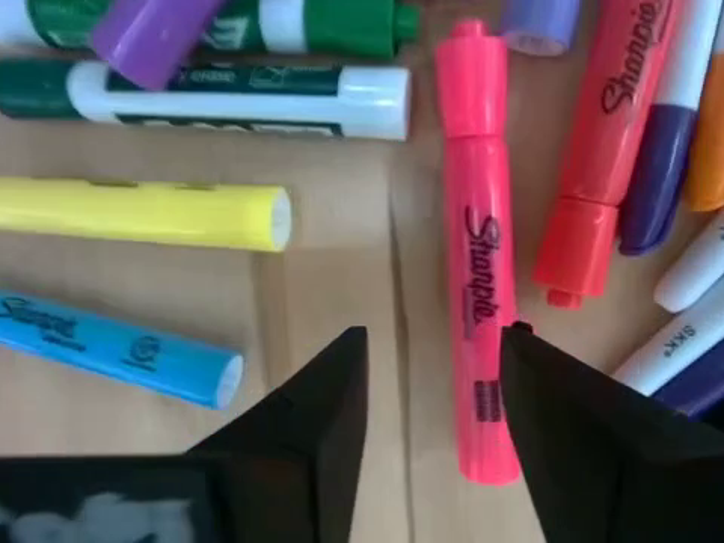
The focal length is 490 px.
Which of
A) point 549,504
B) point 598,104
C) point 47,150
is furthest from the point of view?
point 47,150

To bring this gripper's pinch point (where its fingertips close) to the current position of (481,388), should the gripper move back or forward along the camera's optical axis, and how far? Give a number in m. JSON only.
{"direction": "forward", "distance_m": 0.022}

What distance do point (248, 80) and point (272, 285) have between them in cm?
6.0

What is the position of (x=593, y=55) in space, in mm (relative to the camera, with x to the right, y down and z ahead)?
(59, -55, 121)

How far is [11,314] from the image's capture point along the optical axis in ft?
0.511

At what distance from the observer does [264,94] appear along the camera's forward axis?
0.129 meters

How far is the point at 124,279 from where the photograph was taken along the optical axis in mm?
164

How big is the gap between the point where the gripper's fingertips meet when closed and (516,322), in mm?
34

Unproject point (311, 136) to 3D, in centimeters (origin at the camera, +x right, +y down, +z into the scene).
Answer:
(-1.5, -4.0, 14.6)

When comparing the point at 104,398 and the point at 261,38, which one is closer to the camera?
the point at 261,38

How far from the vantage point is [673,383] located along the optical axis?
12.9 centimetres

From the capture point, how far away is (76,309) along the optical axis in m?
0.158

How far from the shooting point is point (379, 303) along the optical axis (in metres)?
0.150

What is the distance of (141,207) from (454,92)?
0.297ft

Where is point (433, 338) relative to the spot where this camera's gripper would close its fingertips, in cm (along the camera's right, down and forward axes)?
(0.4, 0.2, 4.0)

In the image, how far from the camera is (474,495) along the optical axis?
0.501ft

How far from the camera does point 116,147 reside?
0.158 metres

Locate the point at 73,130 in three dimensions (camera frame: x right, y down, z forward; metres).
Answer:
(-0.090, -0.044, 0.160)

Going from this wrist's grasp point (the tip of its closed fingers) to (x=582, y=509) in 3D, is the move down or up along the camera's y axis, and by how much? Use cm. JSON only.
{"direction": "down", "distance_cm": 1.7}

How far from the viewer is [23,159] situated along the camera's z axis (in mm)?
164

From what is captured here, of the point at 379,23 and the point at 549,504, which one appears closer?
the point at 549,504

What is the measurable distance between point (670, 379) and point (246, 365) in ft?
0.411

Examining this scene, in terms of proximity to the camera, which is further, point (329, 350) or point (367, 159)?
point (367, 159)

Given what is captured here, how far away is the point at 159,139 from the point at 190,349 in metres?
0.065

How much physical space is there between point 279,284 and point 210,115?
0.172 ft

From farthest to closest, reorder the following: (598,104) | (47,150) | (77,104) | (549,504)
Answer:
(47,150)
(77,104)
(598,104)
(549,504)

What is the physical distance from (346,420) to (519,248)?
8.4 cm
